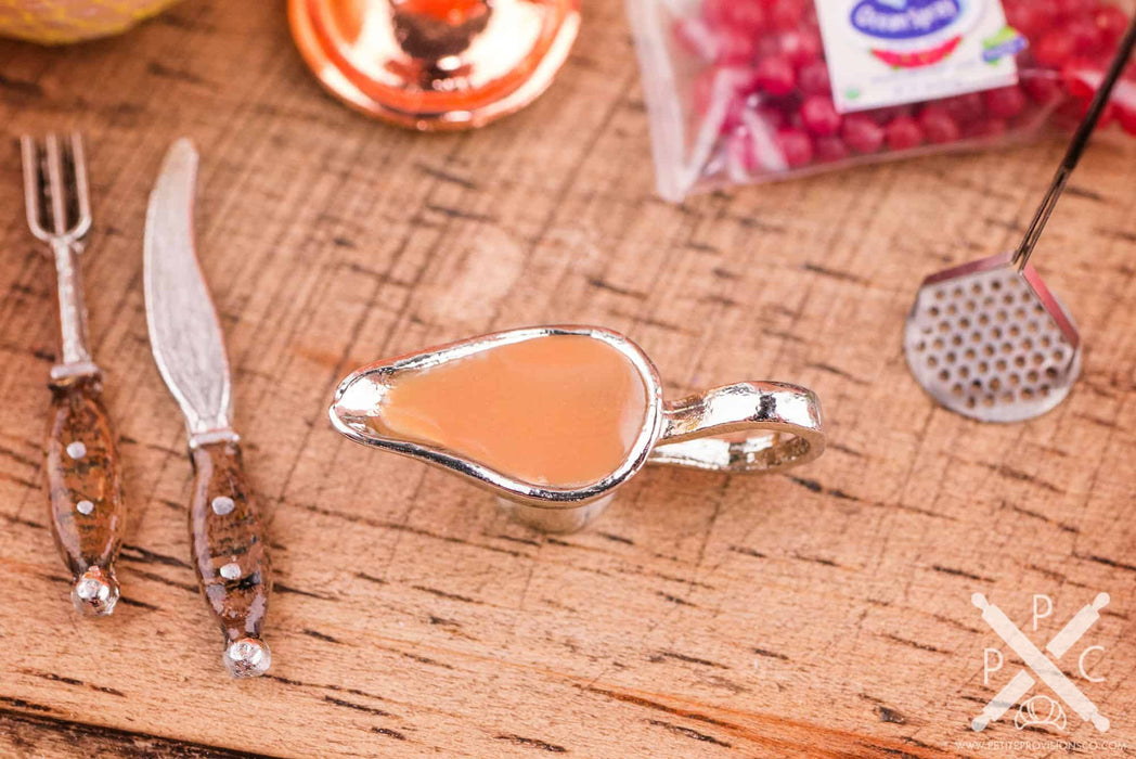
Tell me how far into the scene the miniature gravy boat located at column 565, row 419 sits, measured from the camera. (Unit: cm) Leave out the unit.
8
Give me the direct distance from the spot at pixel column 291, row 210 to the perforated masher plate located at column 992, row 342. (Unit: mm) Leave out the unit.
40
